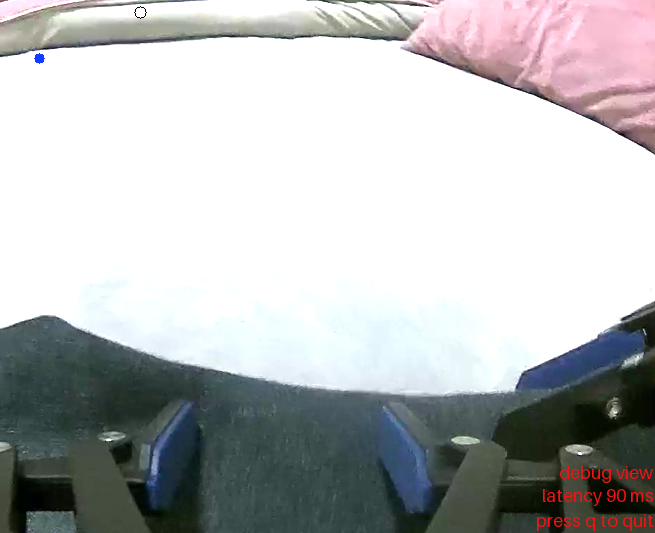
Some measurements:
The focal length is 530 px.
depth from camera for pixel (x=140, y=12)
792 millimetres
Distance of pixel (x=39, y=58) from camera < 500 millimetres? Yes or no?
No
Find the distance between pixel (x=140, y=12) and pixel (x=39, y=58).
197 millimetres
